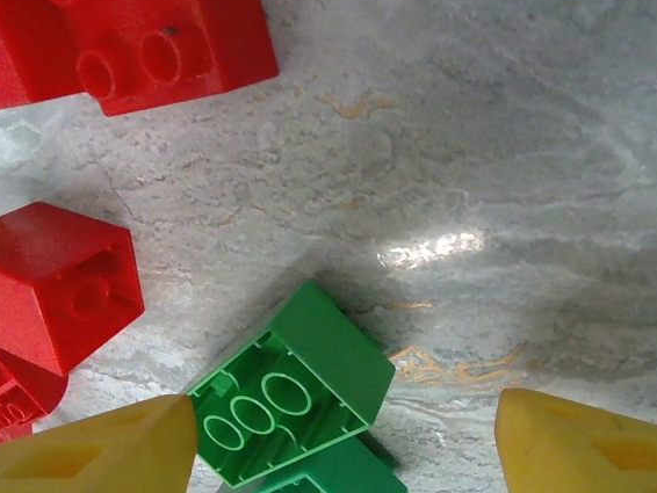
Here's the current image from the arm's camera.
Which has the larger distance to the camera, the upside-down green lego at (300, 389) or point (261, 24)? upside-down green lego at (300, 389)
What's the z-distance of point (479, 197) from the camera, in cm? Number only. 8.8
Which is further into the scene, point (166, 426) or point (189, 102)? point (189, 102)
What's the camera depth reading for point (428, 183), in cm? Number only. 9.1
